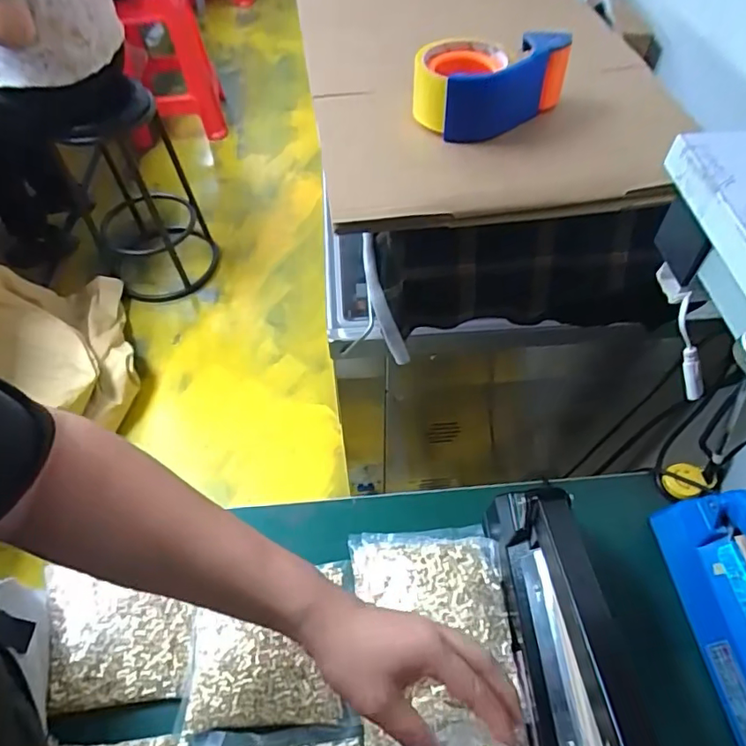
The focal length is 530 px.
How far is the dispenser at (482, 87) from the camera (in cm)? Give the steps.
Edges: (412, 96), (564, 81)
Actual size ≈ 14.3 cm
Size in the image = √((564 − 412)² + (96 − 81)²) = 153 px
Depth = focal length × actual size ÷ size in the image = 530 × 14.3 ÷ 153 = 49.5 cm
